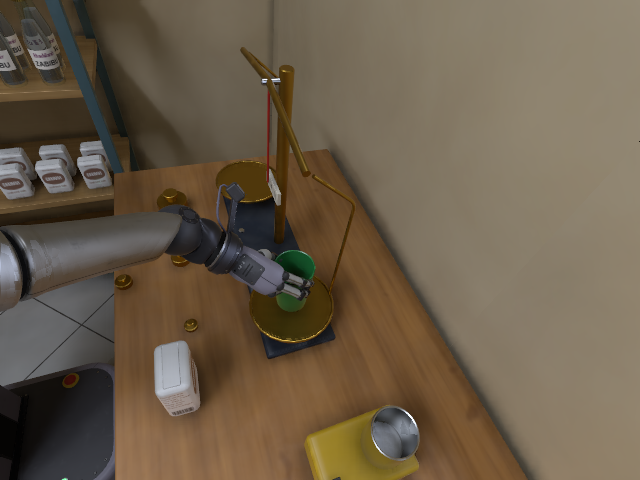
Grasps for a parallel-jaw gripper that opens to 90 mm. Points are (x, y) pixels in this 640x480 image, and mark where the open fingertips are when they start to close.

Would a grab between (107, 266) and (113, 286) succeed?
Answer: No

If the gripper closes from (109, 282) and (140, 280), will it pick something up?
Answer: Yes

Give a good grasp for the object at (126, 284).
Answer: [[106, 291], [141, 276]]

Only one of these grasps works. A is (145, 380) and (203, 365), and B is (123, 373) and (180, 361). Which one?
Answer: A

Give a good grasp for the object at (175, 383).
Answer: [[150, 379], [199, 366]]

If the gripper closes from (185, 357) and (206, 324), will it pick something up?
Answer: No

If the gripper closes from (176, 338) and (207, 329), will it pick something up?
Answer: No

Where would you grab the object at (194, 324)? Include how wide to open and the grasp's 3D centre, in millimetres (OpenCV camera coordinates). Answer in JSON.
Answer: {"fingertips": [[180, 341], [202, 311]], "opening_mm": 71, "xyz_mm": [-250, 168, 689]}

